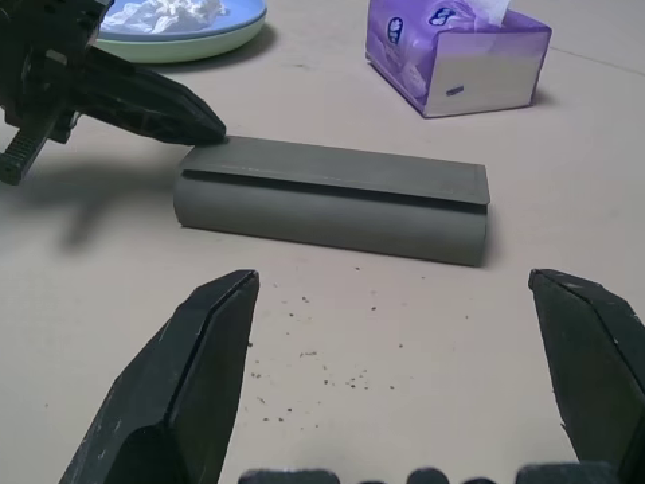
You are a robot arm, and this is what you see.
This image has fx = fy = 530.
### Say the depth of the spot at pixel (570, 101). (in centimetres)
42.1 cm

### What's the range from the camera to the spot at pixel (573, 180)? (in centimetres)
32.3 cm

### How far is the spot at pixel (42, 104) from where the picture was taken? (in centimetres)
24.8 cm

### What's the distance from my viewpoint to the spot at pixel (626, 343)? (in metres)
0.088 m

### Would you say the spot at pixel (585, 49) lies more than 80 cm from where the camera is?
nope

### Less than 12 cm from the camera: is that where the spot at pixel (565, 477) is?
yep

